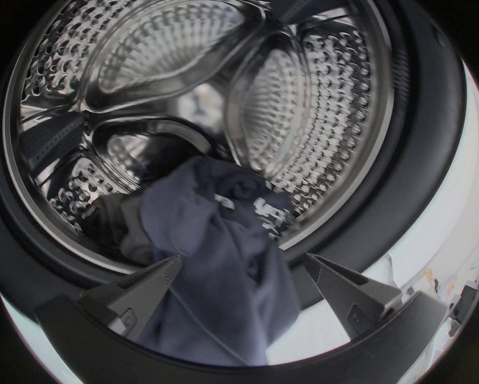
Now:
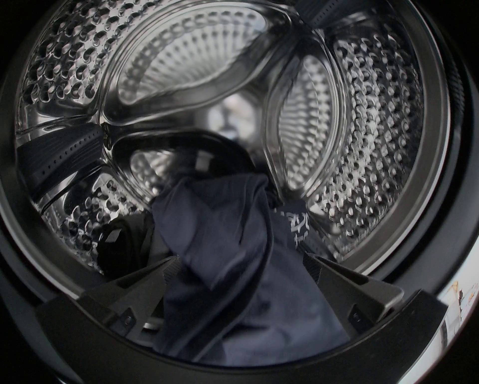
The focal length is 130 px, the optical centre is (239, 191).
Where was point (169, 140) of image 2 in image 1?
[144, 125]
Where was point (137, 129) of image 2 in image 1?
[115, 116]
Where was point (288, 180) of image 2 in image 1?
[251, 162]
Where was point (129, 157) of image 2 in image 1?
[106, 142]
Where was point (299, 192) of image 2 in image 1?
[261, 173]
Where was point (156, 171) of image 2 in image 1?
[131, 154]
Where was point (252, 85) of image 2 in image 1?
[220, 75]
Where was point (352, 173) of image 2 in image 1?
[310, 157]
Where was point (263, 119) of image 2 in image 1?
[228, 107]
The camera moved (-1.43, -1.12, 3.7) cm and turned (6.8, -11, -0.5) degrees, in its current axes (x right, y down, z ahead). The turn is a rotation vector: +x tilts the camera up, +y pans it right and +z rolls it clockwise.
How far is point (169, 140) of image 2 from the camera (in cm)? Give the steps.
Match in image 1: (144, 125)
Lens distortion: too large to triangulate
Estimated depth ~ 18.6 cm
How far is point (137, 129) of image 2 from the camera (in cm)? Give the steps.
Match in image 1: (115, 116)
Lens distortion: too large to triangulate
Estimated depth ~ 16.7 cm
